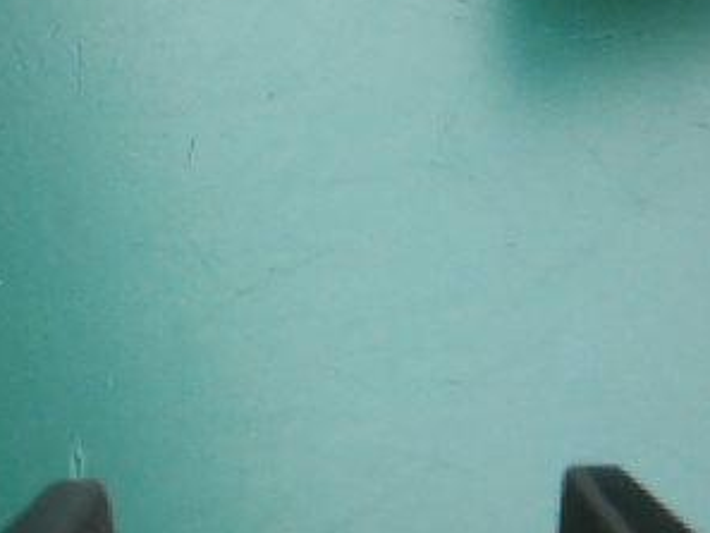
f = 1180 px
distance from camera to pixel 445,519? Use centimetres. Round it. About 22 cm.
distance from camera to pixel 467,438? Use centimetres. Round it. About 23 cm.
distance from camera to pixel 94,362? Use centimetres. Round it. About 23 cm.
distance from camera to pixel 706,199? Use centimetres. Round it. About 25 cm.
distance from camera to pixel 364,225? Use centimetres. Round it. About 25 cm.
